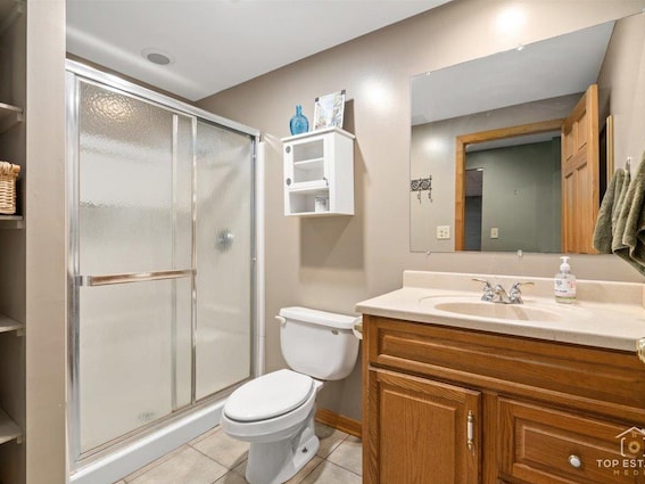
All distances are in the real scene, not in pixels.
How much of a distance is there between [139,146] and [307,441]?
1814 mm

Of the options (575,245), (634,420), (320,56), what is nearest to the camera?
(634,420)

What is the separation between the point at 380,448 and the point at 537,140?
1437 mm

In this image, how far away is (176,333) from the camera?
198 centimetres

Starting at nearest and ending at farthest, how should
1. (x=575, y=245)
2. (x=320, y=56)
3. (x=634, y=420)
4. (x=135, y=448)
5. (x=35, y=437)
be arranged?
(x=634, y=420)
(x=35, y=437)
(x=575, y=245)
(x=135, y=448)
(x=320, y=56)

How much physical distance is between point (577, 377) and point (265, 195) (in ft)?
6.37

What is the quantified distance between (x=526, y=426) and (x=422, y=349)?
1.16ft

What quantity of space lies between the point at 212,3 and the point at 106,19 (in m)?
0.61

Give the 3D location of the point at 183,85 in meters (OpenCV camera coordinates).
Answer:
(-1.04, -1.17, 2.51)

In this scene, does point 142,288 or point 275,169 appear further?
point 275,169

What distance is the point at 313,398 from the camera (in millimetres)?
1628

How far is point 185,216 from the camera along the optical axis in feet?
6.56

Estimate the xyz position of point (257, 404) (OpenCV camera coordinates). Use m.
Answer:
(-0.29, 0.72, 1.48)

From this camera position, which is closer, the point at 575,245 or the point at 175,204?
the point at 575,245

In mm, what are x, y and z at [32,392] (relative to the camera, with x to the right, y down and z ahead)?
(-1016, 526, 1172)

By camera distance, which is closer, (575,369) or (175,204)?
(575,369)

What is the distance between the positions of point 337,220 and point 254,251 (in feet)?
2.34

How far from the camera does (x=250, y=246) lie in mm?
2392

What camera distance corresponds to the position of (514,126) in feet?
5.02

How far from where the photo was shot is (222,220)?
7.27 feet

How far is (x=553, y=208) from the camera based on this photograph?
144 cm

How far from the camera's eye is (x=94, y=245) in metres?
1.61

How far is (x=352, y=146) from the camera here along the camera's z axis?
194cm
